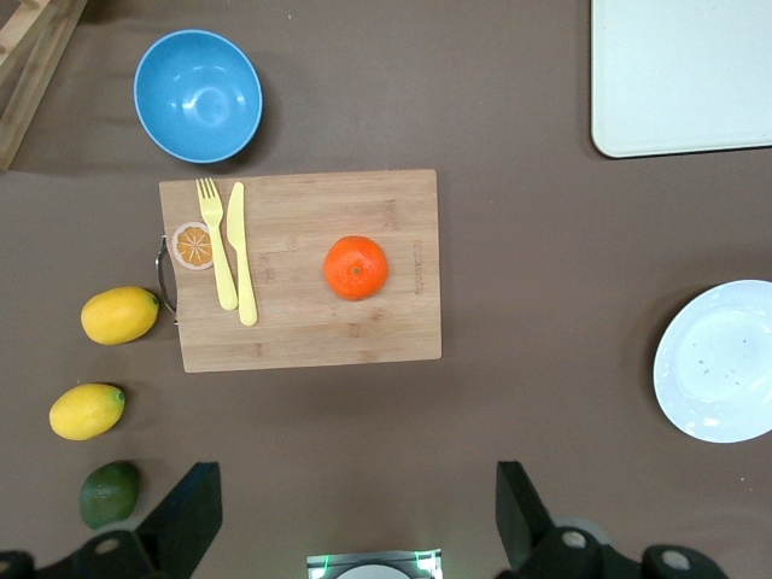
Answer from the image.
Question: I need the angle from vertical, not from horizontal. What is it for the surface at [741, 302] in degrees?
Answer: 70 deg.

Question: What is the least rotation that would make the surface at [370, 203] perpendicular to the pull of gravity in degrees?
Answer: 1 deg.

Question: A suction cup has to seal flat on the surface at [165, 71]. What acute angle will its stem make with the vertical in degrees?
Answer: 52 deg.

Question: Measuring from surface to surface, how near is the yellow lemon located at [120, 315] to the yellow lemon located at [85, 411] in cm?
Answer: 6 cm.

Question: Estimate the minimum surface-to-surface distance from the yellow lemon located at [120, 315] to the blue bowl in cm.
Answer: 16 cm.

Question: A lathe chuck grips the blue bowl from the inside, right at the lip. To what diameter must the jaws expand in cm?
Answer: 12 cm.

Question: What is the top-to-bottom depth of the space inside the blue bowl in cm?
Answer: 4 cm.

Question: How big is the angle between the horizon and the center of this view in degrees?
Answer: 80 deg.

